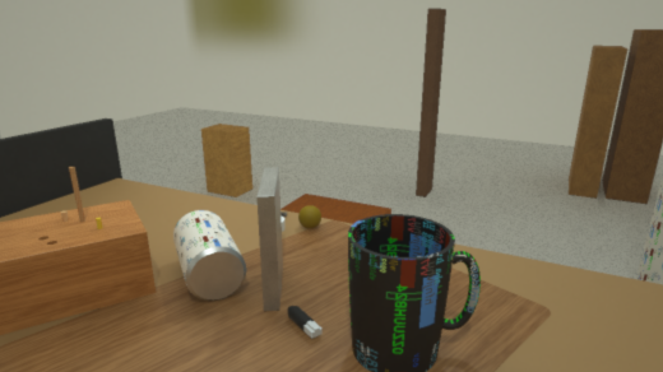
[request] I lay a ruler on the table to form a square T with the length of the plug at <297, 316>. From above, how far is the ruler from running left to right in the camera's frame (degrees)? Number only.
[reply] 35
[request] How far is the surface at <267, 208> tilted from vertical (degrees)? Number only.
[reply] 0
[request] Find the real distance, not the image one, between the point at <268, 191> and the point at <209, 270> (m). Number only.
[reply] 0.11
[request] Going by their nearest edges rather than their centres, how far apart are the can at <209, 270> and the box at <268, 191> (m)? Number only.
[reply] 0.02
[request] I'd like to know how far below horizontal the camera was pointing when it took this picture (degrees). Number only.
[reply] 19
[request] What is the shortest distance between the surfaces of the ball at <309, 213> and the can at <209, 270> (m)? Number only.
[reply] 0.12
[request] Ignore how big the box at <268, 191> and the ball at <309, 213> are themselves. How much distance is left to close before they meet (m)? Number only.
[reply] 0.11
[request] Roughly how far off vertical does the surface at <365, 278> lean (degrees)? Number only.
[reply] 2
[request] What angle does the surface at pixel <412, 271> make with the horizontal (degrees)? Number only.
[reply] 89
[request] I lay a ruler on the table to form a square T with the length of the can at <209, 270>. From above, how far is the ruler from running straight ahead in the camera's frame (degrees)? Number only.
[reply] 66
